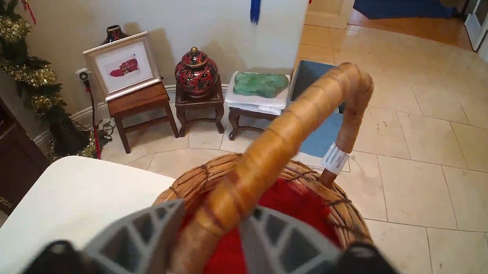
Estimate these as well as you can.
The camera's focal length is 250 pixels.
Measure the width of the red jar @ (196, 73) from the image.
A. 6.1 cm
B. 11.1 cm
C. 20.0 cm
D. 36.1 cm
C. 20.0 cm

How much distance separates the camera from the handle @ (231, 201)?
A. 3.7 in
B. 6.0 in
A. 3.7 in

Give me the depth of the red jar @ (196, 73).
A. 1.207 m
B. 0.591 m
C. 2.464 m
A. 1.207 m

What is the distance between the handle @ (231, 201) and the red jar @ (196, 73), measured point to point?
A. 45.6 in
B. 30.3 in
A. 45.6 in

